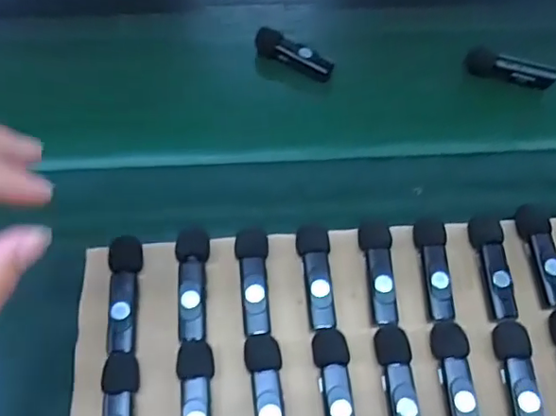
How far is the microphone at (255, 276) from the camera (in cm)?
32.4
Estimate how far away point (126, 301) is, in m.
0.315
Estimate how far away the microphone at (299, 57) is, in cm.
43.5
